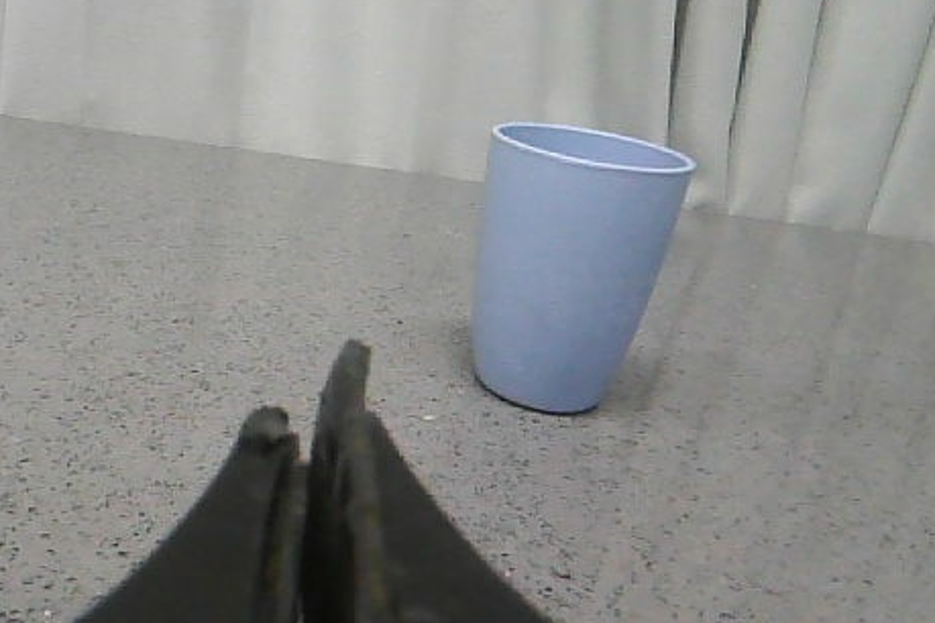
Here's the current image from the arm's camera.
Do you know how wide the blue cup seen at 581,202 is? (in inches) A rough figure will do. about 3 inches
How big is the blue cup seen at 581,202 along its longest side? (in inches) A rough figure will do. about 5 inches
